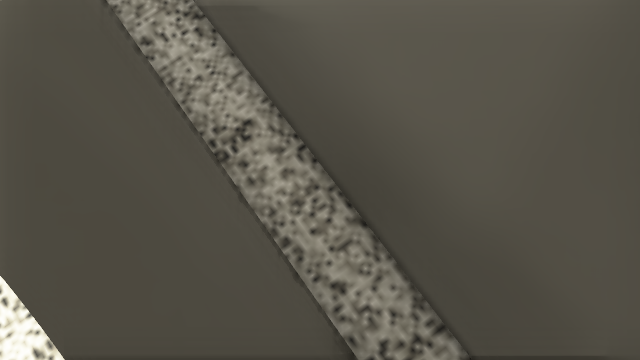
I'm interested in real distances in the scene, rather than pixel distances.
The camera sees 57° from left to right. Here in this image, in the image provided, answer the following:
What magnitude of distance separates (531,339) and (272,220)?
0.32 metres

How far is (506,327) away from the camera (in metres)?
0.33

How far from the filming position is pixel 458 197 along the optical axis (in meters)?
0.26

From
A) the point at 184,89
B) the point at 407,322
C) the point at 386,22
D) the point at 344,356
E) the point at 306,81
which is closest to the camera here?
the point at 386,22

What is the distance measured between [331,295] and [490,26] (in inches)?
16.58

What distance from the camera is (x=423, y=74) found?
205mm

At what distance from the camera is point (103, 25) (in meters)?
0.19

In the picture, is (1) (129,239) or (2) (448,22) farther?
(2) (448,22)

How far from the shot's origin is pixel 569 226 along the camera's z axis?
0.18 metres

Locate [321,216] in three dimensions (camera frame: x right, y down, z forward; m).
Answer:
(0.001, 0.035, 0.567)

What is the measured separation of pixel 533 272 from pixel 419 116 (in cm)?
7.6

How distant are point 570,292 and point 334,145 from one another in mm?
259

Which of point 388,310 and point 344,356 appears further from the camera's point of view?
point 388,310

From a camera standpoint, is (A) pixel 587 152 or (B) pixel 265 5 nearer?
(A) pixel 587 152

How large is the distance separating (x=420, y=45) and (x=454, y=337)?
0.38 meters

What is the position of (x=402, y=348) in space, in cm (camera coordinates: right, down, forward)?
(7.3, 14.9, 52.0)

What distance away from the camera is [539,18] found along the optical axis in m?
0.13

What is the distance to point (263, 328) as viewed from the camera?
2.55 inches

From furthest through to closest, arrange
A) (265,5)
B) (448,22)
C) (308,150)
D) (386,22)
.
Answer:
(308,150)
(265,5)
(386,22)
(448,22)

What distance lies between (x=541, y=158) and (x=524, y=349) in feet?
0.63

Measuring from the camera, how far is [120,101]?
0.08 metres

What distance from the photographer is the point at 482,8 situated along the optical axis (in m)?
0.14

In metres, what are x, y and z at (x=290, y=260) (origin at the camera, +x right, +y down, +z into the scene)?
(-0.028, 0.076, 0.557)
